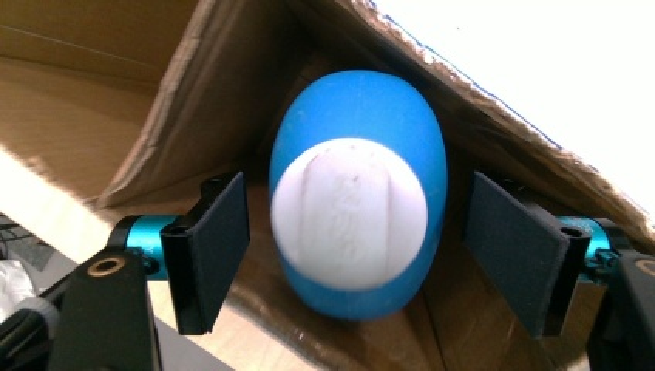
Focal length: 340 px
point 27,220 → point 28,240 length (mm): 1076
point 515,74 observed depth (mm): 235
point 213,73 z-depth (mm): 133
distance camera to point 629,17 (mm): 220
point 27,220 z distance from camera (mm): 331
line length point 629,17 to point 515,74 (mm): 75
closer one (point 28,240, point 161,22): point 161,22
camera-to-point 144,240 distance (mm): 77
